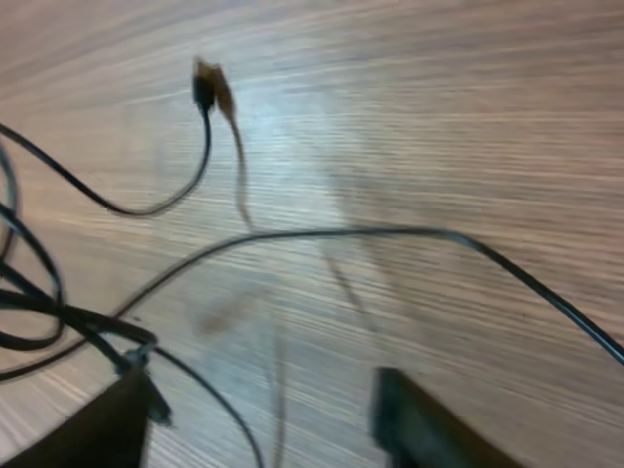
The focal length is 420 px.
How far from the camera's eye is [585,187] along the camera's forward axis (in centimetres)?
16.4

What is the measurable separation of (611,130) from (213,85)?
7.76 inches

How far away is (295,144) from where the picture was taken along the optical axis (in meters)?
0.225

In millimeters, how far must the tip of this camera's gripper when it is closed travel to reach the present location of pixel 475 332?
120

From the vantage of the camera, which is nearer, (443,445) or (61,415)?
(443,445)

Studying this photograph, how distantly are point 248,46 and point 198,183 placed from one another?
0.087 metres

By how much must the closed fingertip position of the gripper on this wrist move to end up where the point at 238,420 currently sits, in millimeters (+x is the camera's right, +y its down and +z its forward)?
(-35, 79, 158)

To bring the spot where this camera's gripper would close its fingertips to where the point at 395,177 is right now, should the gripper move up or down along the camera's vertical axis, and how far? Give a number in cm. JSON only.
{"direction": "up", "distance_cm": 6.1}

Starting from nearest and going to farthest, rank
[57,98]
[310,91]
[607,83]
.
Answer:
[607,83] → [310,91] → [57,98]

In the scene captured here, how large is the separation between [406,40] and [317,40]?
0.047m

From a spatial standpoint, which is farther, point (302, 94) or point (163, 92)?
point (163, 92)

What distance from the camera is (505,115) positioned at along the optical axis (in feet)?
0.579

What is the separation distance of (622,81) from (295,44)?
0.463ft

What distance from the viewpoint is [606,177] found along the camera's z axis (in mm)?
161

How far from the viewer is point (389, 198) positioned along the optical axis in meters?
0.201

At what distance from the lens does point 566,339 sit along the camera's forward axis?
16.9 cm

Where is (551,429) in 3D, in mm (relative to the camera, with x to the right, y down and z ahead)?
(92, 76, 173)

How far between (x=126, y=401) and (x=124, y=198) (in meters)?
0.256

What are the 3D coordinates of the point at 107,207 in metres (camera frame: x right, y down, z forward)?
(-0.158, -0.021, 0.310)

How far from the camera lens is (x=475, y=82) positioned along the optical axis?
0.595 feet

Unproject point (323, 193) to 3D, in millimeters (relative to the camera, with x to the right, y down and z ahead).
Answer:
(5, -21, 218)

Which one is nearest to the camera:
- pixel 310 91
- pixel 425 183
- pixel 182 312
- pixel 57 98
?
pixel 425 183

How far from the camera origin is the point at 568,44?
0.542 feet

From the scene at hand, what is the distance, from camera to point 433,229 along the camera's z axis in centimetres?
19.2

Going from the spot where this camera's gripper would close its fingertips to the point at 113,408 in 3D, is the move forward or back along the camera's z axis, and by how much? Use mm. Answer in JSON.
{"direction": "back", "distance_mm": 26}

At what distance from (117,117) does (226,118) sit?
109 mm

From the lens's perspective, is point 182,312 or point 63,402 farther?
point 63,402
